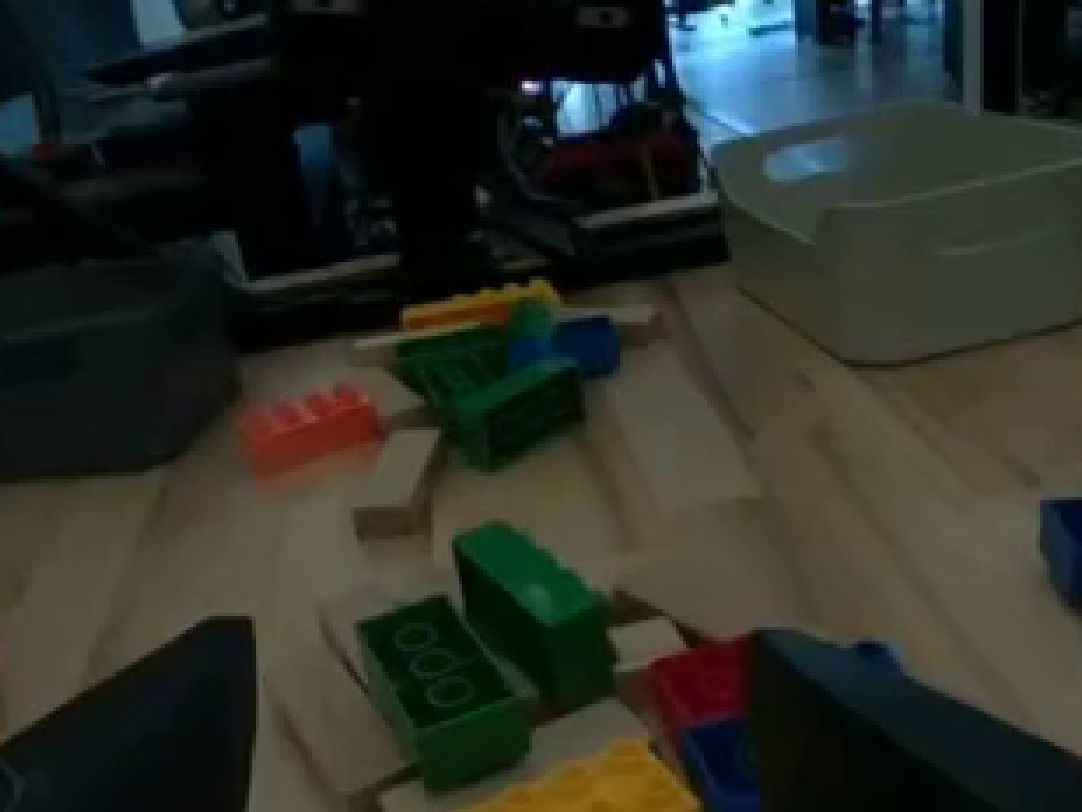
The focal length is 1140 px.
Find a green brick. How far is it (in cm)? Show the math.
Position in the image: (446, 698)
Edge pixels: (391, 721), (490, 662)
Size in pixels = √((490 − 391)² + (721 − 662)²) = 115 px
Physical size ≈ 3.4 cm
Distance = focal length × physical size / size in pixels = 1140 × 3.4 / 115 = 33.7 cm
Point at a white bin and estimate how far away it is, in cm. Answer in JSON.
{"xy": [912, 215], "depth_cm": 50.2}
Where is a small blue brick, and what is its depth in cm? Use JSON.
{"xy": [719, 750], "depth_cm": 29.8}
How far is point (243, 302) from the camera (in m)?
0.776
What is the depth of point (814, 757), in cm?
9.2
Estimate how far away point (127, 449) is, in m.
0.598
